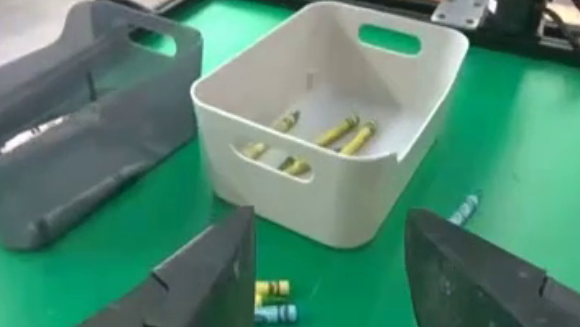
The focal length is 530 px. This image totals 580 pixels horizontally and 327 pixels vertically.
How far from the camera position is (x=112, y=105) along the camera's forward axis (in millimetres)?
338

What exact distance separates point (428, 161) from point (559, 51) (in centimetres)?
23.8

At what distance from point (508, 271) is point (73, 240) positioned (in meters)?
0.32

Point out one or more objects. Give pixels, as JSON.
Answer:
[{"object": "white bin", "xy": [327, 150]}]

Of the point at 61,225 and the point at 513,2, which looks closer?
the point at 61,225

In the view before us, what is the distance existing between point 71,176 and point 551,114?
0.40m

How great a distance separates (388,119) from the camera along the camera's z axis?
45.2cm

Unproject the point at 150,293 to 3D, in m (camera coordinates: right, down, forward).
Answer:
(-0.018, 0.017, 0.069)

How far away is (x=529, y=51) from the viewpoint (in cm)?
54.8

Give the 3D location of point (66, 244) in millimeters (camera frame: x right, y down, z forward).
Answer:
(-143, 51, 341)

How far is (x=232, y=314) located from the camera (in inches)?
3.05

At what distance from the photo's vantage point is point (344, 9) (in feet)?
1.47

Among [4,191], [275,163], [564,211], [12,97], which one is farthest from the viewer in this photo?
[12,97]

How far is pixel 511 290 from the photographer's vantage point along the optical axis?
0.236 feet

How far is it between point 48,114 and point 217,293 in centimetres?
42.8

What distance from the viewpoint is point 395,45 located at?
18.24 inches

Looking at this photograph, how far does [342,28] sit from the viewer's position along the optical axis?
457 mm
